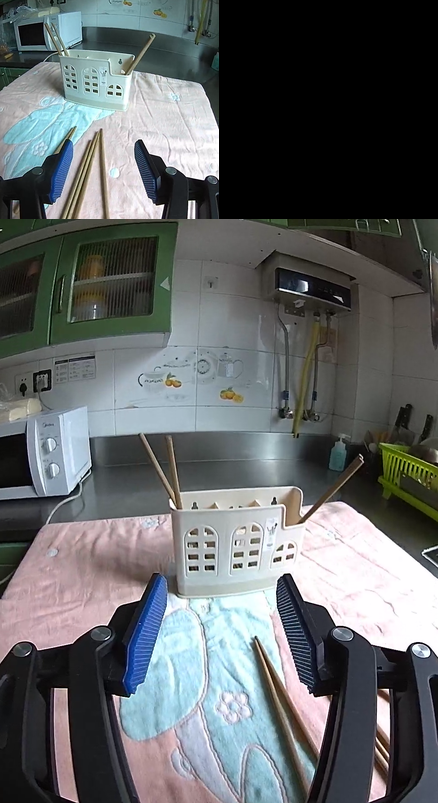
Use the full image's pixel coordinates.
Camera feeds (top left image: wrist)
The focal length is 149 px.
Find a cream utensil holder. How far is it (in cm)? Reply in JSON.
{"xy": [96, 80], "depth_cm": 37.2}
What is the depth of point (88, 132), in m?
0.35
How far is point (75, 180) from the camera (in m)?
0.25
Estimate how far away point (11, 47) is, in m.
1.07
